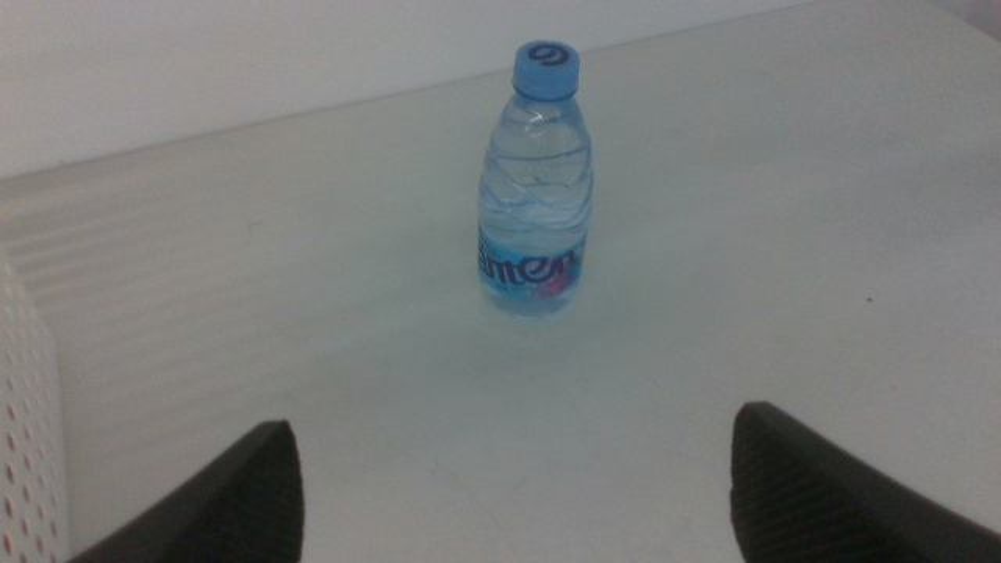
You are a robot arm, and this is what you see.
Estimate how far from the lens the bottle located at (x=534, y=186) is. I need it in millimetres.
about 369 millimetres
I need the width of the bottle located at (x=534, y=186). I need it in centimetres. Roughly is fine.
about 6 centimetres
